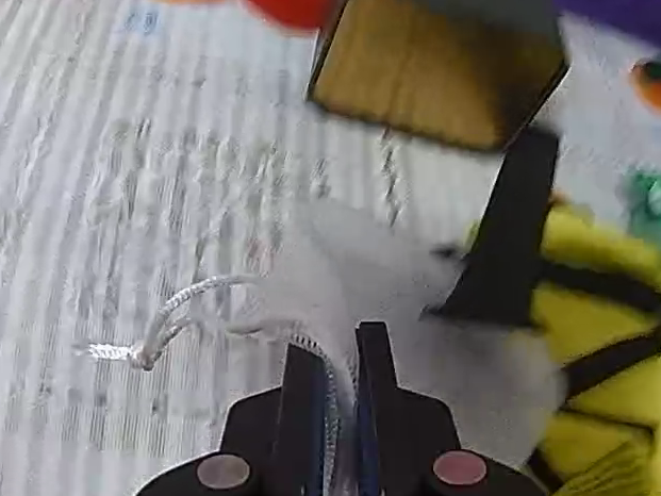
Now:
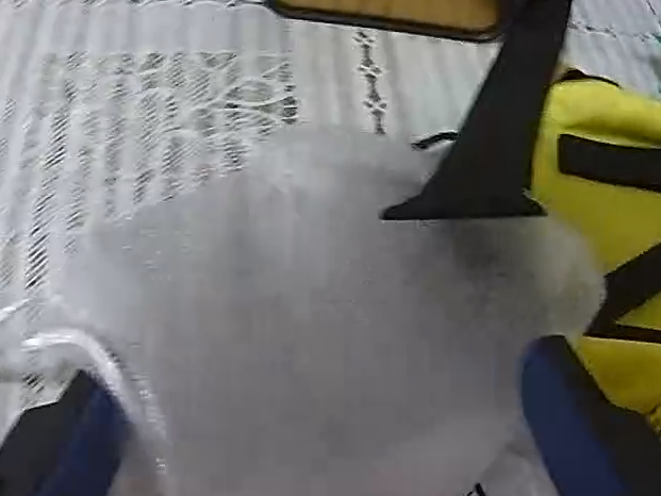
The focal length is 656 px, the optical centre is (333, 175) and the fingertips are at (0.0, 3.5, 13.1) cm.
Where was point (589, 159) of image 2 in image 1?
[556, 274]
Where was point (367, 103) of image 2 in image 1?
[386, 202]
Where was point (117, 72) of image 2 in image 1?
[181, 147]
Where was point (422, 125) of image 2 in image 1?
[428, 227]
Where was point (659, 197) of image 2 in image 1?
[605, 309]
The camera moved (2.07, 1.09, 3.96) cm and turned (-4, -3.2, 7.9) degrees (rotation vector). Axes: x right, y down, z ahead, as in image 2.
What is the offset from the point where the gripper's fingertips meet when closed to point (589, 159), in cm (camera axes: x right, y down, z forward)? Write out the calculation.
Match in image 1: (556, 274)
Lens distortion: too large to triangulate
Depth by eye ≈ 15.9 cm
Right of the camera ≈ 6.6 cm
Down from the camera ≈ -0.4 cm
Offset = (right, down, depth) − fingertips = (6.6, -0.4, 15.9) − (0.0, 3.5, 13.1) = (6.6, -3.9, 2.8) cm
Between the fingers? no
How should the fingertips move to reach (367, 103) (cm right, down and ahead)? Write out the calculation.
Match in image 1: (386, 202)
Lens distortion: small
Without the rotation = (386, 202) rotated by (4, 3.2, -7.9) degrees = (423, 146)
Shift in x = 423 − 367 = 56 px
Pixels from centre = 423 − 333 = 90 px
Depth = (focal length × move right − pixels from centre × move ahead) ÷ shift = (656 × 2.07 − 90 × 3.96) ÷ 56 = (1357.92 − 356.4) ÷ 56 = 1001.52 ÷ 56 = 17.9 cm
Right of the camera = (x − centre x) × depth ÷ focal length = (367 − 333) × 17.9 ÷ 656 = 0.9 cm
Down from the camera = (y − centre y) × depth ÷ focal length = (103 − 175) × 17.9 ÷ 656 = -2.0 cm
Offset = (right, down, depth) − fingertips = (0.9, -2.0, 17.9) − (0.0, 3.5, 13.1) = (0.9, -5.5, 4.8) cm
Between the fingers? no
